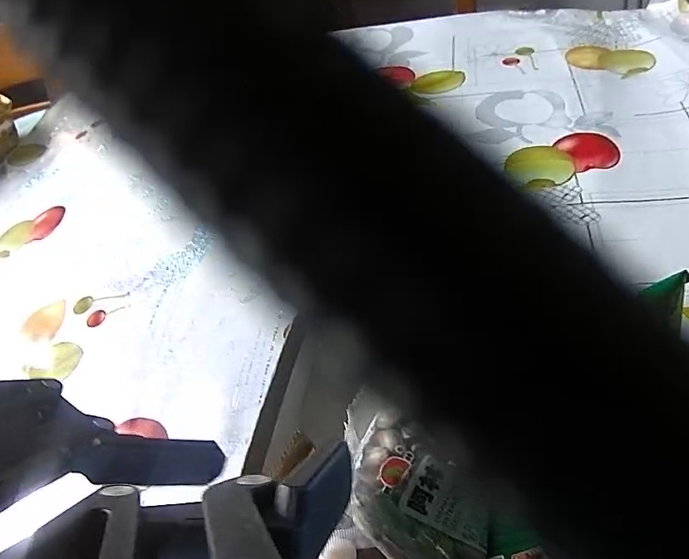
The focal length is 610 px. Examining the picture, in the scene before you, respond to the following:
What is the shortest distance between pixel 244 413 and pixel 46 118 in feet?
2.093

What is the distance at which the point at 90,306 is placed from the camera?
0.464 m

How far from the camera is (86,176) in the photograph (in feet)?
2.041

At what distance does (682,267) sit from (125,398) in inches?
14.34

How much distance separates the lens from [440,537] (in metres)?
0.210

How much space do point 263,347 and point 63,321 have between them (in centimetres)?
19.1

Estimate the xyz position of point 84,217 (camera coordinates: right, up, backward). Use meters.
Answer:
(-0.255, 0.061, -0.563)

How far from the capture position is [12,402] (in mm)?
188

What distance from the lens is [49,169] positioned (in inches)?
26.32

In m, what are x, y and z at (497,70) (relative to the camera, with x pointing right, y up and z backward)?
(0.143, 0.206, -0.568)

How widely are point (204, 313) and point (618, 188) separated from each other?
0.303m

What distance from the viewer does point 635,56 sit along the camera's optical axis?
53.5 centimetres

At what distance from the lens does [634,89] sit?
0.493 m

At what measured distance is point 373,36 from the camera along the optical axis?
2.261ft

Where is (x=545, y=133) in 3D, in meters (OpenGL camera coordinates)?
(0.160, 0.121, -0.474)

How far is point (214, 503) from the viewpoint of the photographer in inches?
3.80
